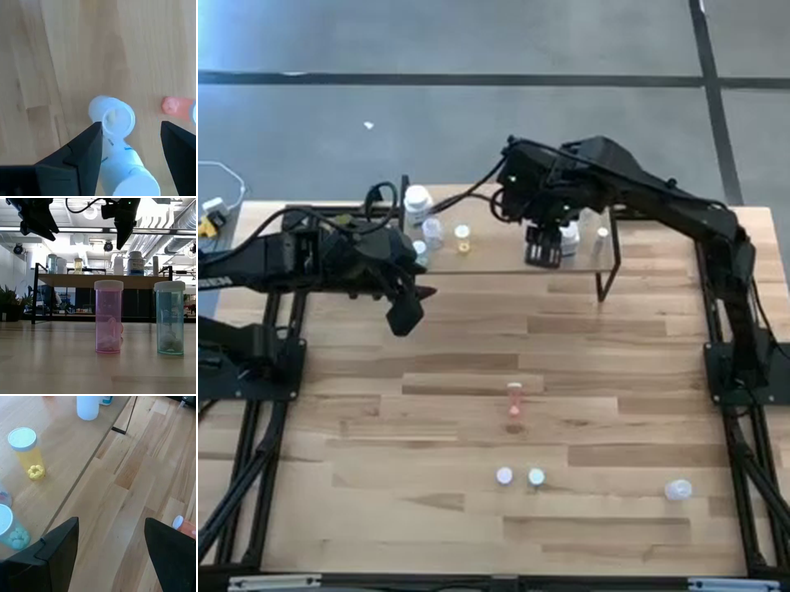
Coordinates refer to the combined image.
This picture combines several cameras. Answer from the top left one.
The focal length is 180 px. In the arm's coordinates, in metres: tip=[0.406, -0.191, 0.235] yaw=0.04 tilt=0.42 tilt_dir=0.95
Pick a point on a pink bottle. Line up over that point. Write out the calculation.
Pink bottle: pixel (185, 109)
Where the gripper would land: (119, 120)
Error right in the picture ≈ 0.073 m
Error up in the picture ≈ 0.006 m
Picture right, in the arm's axes = (cos(yaw), sin(yaw)) = (cos(0.04), sin(0.04)) = (0.999, 0.040)
Picture up, in the arm's axes = (-sin(yaw), cos(yaw)) = (-0.040, 0.999)
Move = error right × picture right + error up × picture up = 0.073 × (0.999, 0.040) + 0.006 × (-0.040, 0.999) = (0.073, 0.009) m
Goal = tip + move = (0.406, -0.191) + (0.073, 0.009) = (0.479, -0.182) m
Distance to move = √(0.073² + 0.009²) = 0.074 m
Lined up to begin with (within 0.02 m)? 0.074 ≥ 0.02, so no
